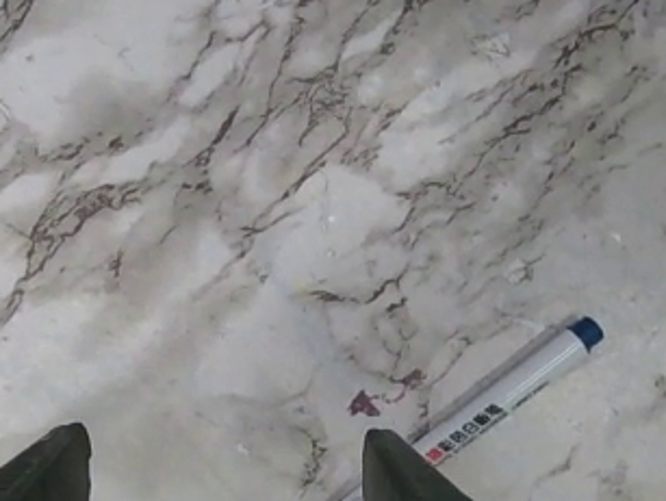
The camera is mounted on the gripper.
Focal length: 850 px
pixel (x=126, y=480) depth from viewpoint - 24.8 cm
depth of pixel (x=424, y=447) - 25.6 cm
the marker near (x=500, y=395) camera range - 26.0 cm
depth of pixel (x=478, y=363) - 26.3 cm
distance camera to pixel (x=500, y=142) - 26.8 cm
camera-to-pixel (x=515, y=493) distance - 26.2 cm
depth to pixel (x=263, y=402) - 25.5 cm
